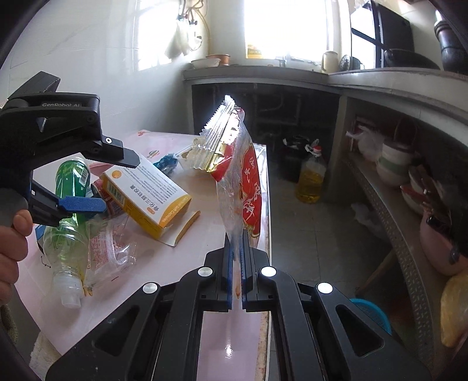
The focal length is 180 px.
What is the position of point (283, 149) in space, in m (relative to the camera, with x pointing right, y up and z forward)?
(0.295, 0.309, 1.171)

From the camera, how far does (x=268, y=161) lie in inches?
59.05

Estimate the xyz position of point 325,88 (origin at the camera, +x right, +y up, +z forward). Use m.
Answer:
(0.512, 0.634, 0.853)

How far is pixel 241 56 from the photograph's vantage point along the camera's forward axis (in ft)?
4.146

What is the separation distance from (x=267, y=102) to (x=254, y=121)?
0.190 meters

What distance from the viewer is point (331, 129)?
120.2 cm

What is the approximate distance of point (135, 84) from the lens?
606mm

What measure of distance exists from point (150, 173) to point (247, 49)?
1.616m

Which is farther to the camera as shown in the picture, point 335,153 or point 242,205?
point 335,153

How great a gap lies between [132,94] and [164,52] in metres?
0.372

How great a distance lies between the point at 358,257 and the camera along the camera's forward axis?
68.8 cm

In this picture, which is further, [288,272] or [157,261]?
[288,272]

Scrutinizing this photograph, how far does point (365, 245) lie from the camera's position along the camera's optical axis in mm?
738

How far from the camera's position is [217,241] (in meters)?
0.217

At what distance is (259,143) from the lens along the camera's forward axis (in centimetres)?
147.7

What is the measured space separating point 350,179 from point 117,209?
3.525ft

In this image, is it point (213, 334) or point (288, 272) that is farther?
point (288, 272)
